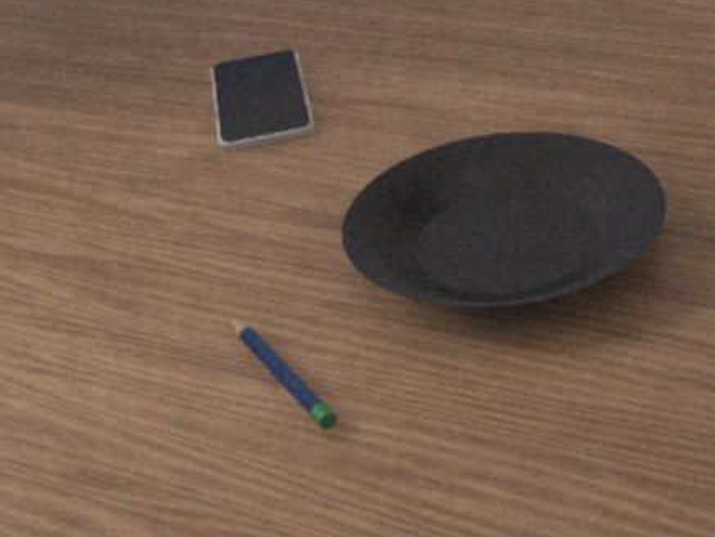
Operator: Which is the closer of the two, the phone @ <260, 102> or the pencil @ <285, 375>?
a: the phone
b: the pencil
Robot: b
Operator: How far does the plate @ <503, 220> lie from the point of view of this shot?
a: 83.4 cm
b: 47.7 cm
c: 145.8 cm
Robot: a
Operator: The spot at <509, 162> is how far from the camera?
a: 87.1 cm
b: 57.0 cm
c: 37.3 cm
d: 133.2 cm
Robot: a
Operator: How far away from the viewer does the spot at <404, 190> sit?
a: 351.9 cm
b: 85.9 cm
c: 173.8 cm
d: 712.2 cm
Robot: b
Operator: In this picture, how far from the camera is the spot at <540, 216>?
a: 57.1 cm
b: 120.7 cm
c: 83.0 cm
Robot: c
